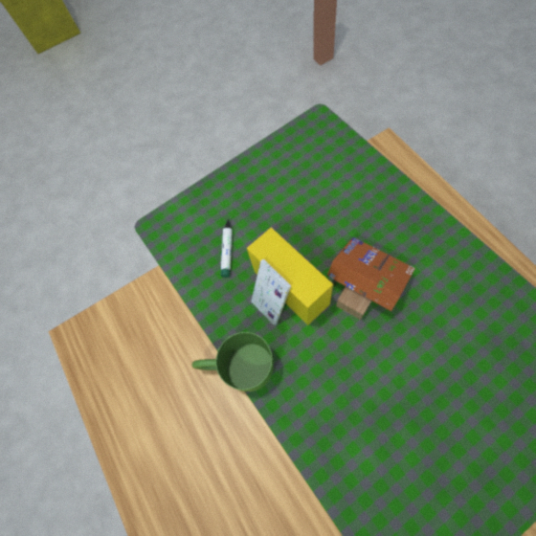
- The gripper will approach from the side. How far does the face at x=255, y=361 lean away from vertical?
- about 90 degrees
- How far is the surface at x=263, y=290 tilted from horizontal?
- about 70 degrees
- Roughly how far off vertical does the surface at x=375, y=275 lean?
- about 61 degrees
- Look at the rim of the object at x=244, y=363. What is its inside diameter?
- about 7.3 cm
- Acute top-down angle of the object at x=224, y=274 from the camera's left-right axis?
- about 90 degrees
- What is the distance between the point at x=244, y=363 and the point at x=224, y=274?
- about 14.3 cm
